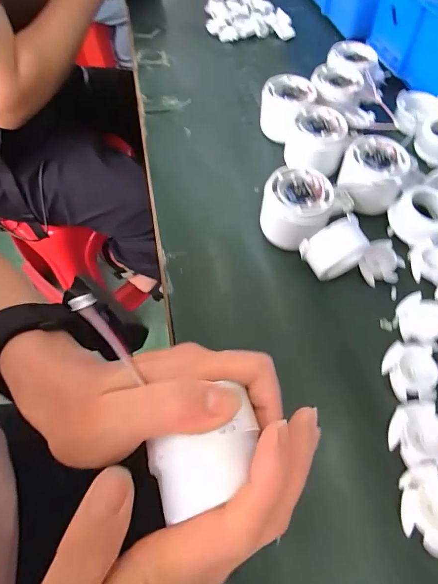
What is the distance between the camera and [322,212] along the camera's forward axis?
11.14 inches

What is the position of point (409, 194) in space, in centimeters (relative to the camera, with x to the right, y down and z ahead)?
(17.8, -9.3, 31.7)

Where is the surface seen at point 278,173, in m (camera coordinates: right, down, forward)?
(0.053, -0.105, 0.302)

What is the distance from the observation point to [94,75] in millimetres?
784

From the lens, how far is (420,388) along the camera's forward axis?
26.2 centimetres

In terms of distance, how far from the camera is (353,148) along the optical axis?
1.049 ft

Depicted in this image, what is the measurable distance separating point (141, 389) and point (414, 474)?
7.19 inches

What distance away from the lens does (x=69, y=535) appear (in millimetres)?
162

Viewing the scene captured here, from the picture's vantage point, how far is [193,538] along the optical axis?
0.160 metres

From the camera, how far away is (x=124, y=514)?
0.167 meters

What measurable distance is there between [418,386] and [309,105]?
275 mm

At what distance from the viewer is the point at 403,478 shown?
24.4 centimetres

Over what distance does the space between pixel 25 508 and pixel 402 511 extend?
271 mm

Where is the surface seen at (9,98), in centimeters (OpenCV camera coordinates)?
(-26.2, -25.3, 46.7)

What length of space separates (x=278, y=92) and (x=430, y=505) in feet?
1.209

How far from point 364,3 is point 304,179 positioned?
0.358 metres

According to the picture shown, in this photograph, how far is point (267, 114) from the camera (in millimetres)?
376
